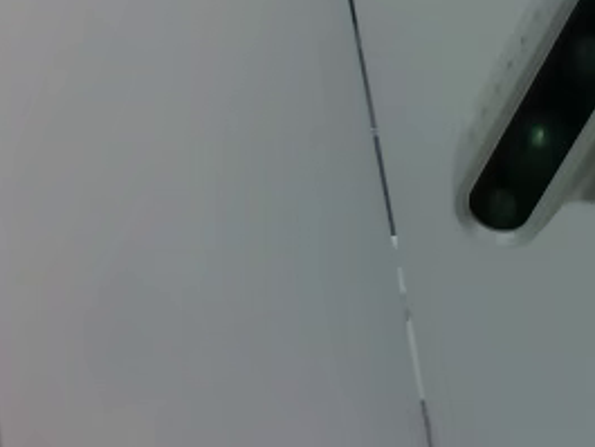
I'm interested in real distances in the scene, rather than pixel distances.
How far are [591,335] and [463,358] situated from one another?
8.9 cm

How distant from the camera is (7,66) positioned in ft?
1.985

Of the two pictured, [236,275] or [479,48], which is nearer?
[236,275]

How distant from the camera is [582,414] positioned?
2.910ft

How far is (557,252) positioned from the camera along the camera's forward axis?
0.887 m

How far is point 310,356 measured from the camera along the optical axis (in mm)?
802

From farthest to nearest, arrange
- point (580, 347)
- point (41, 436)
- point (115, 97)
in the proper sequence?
point (580, 347)
point (115, 97)
point (41, 436)

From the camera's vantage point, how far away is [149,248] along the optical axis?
2.217 ft

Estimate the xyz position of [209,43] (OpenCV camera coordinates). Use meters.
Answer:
(-0.049, -0.100, 0.763)

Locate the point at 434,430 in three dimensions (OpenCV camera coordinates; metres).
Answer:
(0.092, 0.139, 0.931)

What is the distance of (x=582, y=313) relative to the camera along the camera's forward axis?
883 mm

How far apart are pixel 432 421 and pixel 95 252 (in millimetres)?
367

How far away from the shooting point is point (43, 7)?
2.086 ft

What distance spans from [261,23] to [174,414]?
0.263m

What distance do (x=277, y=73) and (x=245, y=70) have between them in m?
0.039

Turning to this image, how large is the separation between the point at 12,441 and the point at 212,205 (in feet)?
0.669

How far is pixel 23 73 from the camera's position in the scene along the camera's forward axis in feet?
2.015

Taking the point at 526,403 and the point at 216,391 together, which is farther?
the point at 526,403

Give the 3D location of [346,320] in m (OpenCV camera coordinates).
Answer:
(0.031, 0.060, 0.853)

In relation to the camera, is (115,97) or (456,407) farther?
(456,407)

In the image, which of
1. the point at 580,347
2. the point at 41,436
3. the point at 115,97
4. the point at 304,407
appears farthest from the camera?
the point at 580,347

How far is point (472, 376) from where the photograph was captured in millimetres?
917

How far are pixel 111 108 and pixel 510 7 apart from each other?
33.1 centimetres
